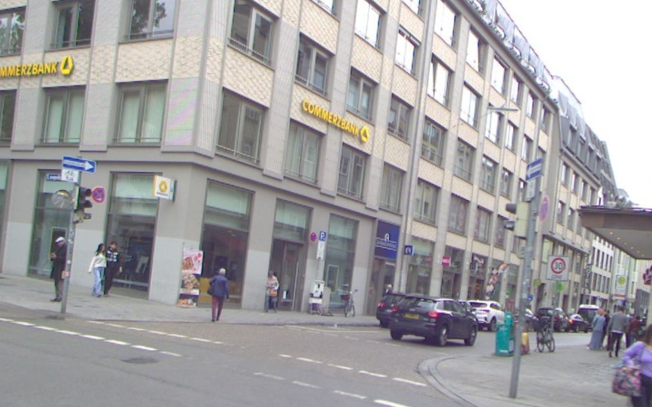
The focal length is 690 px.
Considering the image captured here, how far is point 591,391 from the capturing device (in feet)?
41.5

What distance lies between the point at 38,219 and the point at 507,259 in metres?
34.8

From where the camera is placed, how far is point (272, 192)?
1072 inches

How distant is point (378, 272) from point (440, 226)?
725 cm

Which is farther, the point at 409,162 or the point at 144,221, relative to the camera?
the point at 409,162

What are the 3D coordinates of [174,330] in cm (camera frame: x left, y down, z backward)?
(354, 287, -1587)

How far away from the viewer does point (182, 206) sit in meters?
23.5

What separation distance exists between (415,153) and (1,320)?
26284 mm

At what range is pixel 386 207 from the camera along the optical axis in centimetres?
3538

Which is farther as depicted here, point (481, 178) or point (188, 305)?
point (481, 178)

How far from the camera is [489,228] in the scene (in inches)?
1912

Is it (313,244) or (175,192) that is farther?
(313,244)

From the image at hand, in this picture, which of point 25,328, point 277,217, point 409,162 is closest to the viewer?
point 25,328

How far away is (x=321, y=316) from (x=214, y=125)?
9.08 m

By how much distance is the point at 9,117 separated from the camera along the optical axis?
3338 centimetres

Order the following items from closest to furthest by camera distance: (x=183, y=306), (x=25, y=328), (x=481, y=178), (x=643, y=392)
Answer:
(x=643, y=392)
(x=25, y=328)
(x=183, y=306)
(x=481, y=178)

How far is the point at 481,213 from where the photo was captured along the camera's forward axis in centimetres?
4692

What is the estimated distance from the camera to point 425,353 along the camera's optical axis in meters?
17.6

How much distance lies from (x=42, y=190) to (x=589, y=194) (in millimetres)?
58025

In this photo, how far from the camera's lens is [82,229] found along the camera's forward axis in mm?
26151

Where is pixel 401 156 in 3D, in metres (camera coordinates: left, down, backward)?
(-3.93, -2.31, -36.06)

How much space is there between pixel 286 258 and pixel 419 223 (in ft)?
39.2

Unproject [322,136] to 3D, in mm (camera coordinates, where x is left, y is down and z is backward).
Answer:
(127, -2725, -29998)
